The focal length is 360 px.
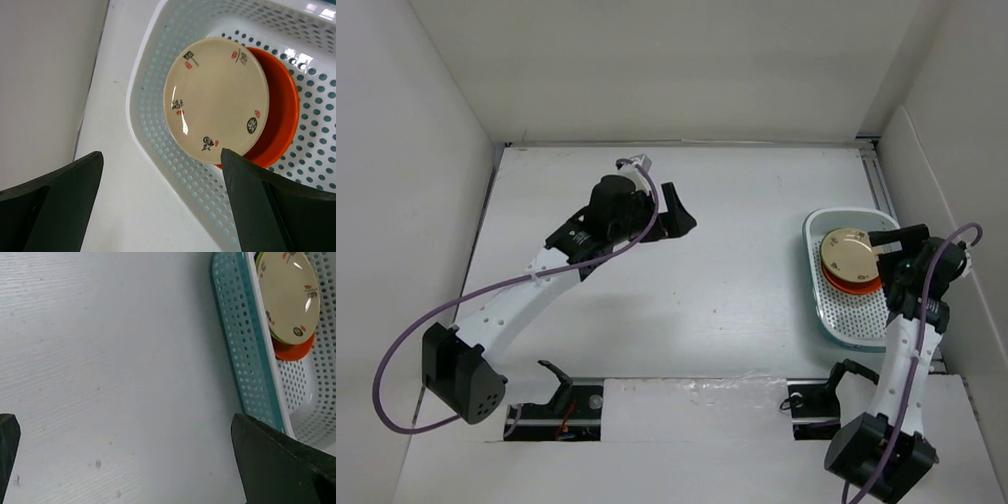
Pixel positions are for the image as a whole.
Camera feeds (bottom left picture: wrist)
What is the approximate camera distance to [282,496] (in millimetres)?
103

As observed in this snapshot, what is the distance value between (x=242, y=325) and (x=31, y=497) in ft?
1.098

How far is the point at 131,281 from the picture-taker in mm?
441

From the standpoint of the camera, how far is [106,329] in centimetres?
41.4

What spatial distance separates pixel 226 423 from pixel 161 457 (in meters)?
0.125

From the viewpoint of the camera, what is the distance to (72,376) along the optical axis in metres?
0.383

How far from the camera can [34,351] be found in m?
0.358

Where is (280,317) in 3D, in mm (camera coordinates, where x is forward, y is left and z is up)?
(545, -163, 88)

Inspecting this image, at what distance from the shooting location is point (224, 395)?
535 millimetres

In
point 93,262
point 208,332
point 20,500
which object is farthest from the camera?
point 208,332

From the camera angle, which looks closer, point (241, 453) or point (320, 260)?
point (241, 453)

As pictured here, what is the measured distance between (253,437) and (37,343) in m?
0.289

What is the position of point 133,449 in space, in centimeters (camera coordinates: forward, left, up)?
(42.8, 4.2, -8.5)

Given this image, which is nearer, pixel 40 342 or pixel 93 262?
pixel 40 342

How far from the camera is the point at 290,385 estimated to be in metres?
0.629

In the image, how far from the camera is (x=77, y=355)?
0.388m

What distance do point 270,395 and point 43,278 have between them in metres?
0.308

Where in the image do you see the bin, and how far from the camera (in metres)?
(236, 331), 0.506 metres
